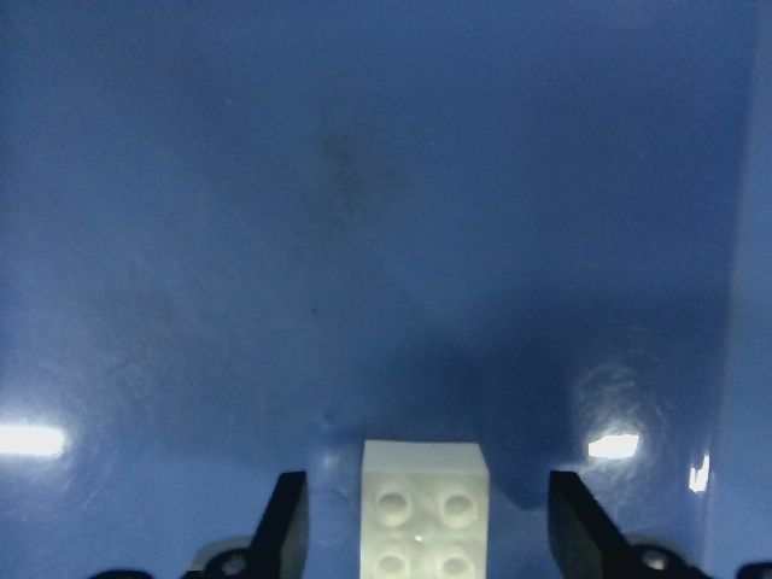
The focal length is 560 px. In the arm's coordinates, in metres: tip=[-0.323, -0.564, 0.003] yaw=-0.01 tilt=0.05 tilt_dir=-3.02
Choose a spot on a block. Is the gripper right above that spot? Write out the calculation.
Block: pixel (425, 489)
Where the gripper would land: (432, 491)
Error right in the picture ~ -0.002 m
Error up in the picture ~ 0.009 m
Picture right, in the arm's axes = (cos(yaw), sin(yaw)) = (cos(-0.01), sin(-0.01)) = (1.000, -0.010)
Picture up, in the arm's axes = (-sin(yaw), cos(yaw)) = (0.010, 1.000)
Move = error right * picture right + error up * picture up = -0.002 * (1.000, -0.010) + 0.009 * (0.010, 1.000) = (-0.002, 0.009) m
Target = tip + move = (-0.323, -0.564) + (-0.002, 0.009) = (-0.325, -0.555) m
Distance to move = sqrt((-0.002)**2 + 0.009**2) = 0.009 m
Lined up (within 0.02 m)? 0.009 < 0.02, so yes
